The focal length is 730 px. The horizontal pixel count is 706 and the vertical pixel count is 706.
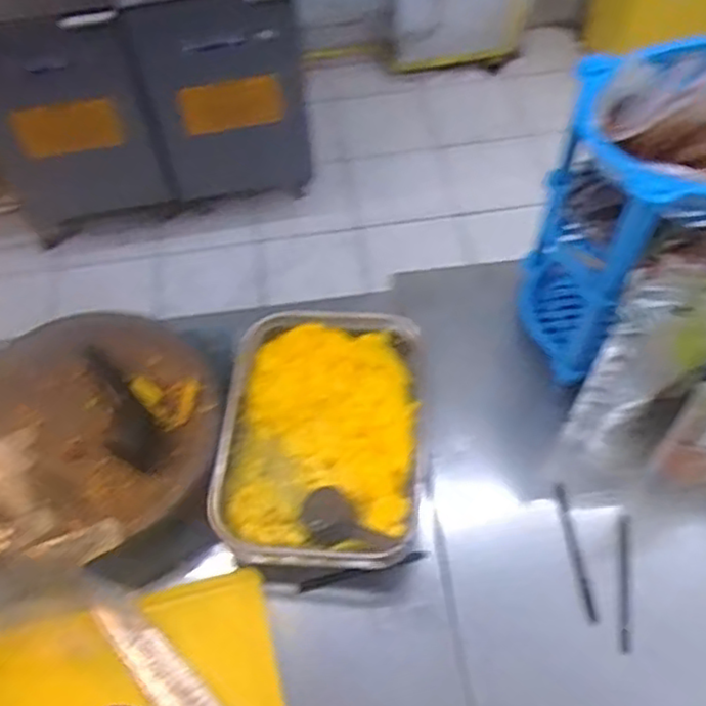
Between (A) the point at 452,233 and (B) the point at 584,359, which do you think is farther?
(A) the point at 452,233

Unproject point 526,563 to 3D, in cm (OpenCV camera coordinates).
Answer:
(17.8, 21.6, 74.4)

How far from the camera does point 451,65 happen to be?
238.3 cm

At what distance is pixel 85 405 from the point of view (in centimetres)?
79.1

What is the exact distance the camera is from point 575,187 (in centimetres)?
77.7

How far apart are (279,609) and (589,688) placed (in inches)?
11.80

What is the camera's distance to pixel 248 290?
1992mm

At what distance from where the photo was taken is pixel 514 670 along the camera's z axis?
2.245ft

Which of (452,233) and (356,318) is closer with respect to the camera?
(356,318)

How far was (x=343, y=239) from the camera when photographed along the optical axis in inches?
80.66

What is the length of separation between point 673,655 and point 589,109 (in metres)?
0.513

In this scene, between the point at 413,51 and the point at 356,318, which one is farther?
the point at 413,51

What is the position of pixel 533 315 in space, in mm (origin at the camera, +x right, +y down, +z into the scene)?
(218, -45, 891)

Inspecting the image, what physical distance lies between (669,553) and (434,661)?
270 millimetres

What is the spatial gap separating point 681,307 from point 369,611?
414mm

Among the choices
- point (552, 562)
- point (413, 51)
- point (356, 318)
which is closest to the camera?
point (552, 562)

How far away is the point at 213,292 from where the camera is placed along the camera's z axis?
1.966 m

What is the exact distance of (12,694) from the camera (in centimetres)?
65.2

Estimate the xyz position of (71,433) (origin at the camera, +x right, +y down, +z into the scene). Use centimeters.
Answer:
(-30.6, 8.7, 77.5)

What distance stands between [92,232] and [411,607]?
148.2 cm

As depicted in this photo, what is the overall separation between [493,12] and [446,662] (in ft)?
6.502

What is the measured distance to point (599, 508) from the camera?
782mm

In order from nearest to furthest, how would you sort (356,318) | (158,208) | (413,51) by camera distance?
1. (356,318)
2. (158,208)
3. (413,51)
